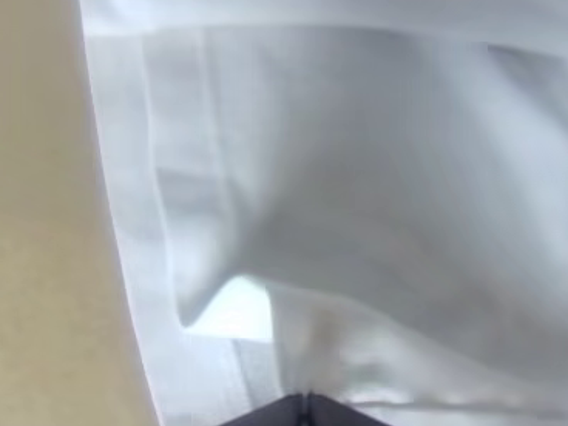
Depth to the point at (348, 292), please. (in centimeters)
Maybe 17.4 centimeters.
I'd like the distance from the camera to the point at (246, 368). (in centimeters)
It's roughly 15.9 centimeters from the lens.
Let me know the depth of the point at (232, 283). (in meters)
Close to 0.164 meters.
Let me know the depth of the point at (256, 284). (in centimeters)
It's 16.6 centimeters away.
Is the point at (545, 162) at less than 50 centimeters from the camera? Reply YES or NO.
YES
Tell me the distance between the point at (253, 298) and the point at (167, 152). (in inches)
approx 2.2 inches
